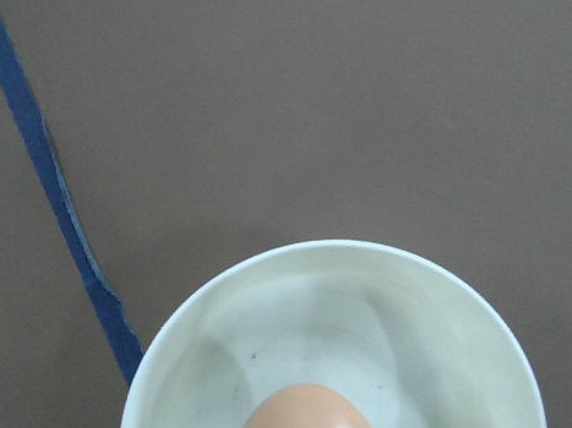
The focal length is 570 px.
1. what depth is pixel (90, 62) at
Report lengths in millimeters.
It's 211 millimeters away.
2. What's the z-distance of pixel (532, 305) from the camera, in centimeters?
Close to 21.5 centimeters.
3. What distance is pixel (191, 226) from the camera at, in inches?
8.2 inches or so.
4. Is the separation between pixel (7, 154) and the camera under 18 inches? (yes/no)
yes
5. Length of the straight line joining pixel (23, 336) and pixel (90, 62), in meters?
About 0.104 meters.
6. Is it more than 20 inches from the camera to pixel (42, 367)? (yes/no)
no
